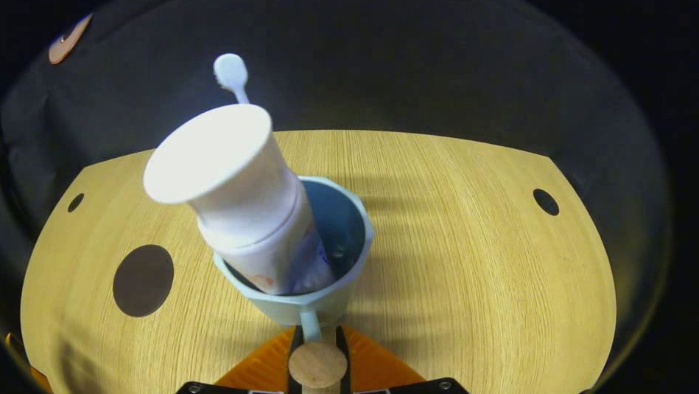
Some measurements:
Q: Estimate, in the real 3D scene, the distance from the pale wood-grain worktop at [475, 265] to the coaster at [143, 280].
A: Approx. 33.0 cm.
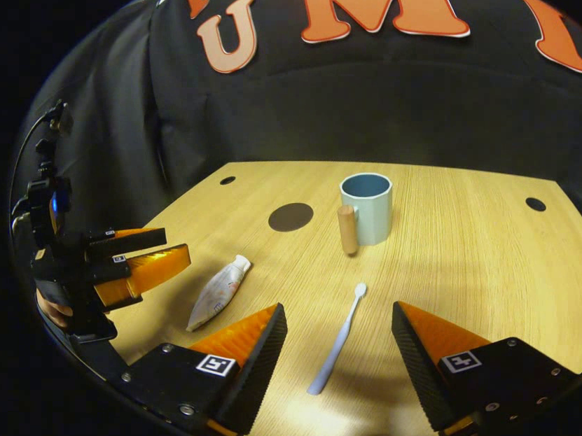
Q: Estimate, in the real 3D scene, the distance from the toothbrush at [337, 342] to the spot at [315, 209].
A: Approx. 28.9 cm.
